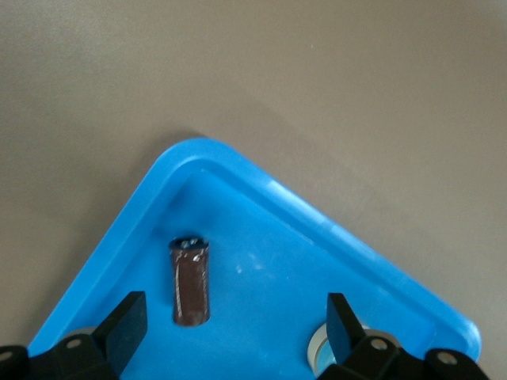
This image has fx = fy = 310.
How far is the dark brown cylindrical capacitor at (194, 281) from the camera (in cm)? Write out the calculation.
Physical size ≈ 2.4 cm
Edges: (173, 281), (207, 281)
Size in the image = 207 - 173 = 34 px
Distance = focal length × physical size / size in the image = 310 × 2.4 / 34 = 21.9 cm
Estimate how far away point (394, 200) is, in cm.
26.8
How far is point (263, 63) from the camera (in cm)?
22.9
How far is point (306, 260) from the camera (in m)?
0.261
